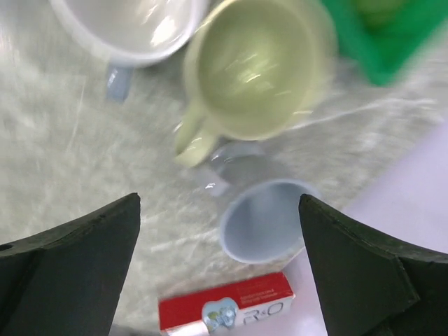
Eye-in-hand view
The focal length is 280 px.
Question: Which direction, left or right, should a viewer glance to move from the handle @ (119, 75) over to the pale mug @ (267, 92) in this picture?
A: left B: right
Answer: B

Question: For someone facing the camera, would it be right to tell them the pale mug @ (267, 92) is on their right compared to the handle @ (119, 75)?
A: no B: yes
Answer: A

